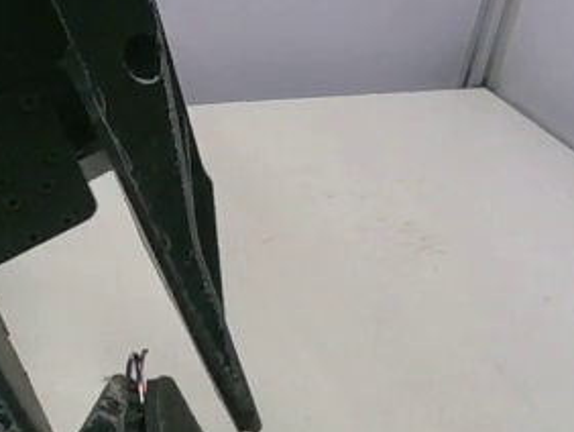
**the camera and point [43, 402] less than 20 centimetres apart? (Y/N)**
N

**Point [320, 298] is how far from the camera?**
Its depth is about 55.7 centimetres.

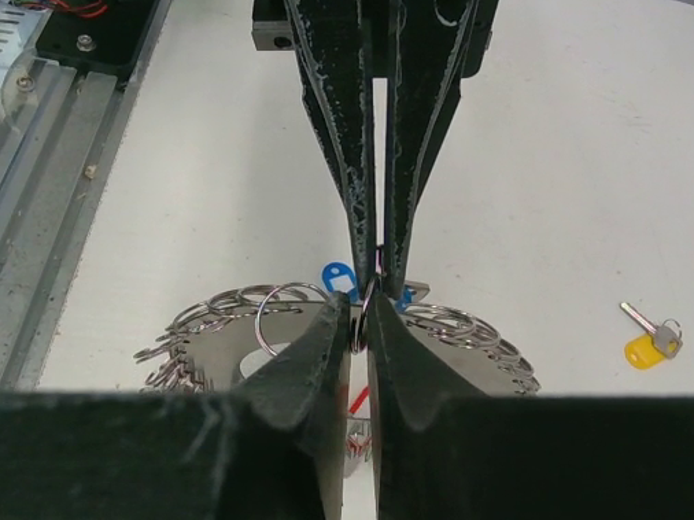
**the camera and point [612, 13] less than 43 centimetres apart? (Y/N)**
N

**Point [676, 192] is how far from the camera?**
Its depth is about 49.3 centimetres.

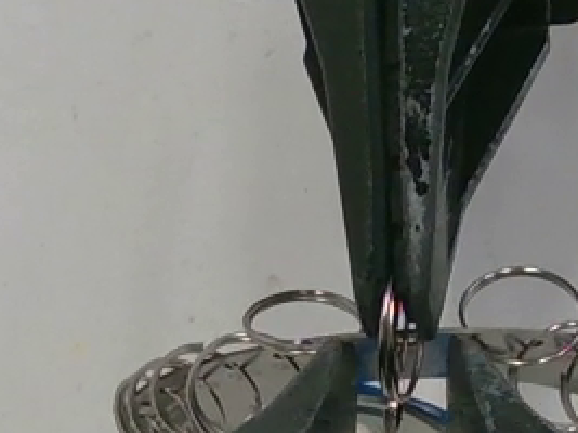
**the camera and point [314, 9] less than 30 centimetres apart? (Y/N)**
Y

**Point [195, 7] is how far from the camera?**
Its depth is about 47.0 centimetres.

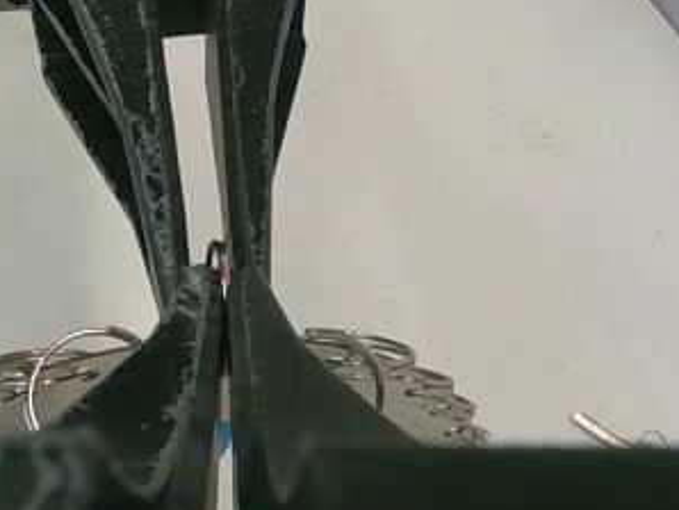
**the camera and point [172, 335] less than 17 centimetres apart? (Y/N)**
Y

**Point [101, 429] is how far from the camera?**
Its depth is about 8.0 centimetres.

